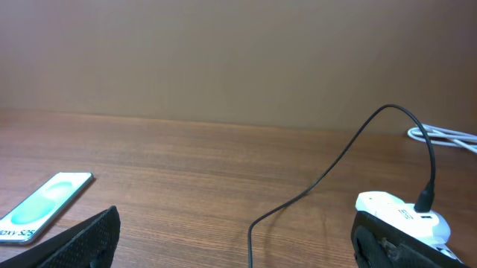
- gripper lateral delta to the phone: Left by 28.3 cm
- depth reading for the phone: 31.9 cm
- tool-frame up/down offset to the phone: Down by 17.1 cm
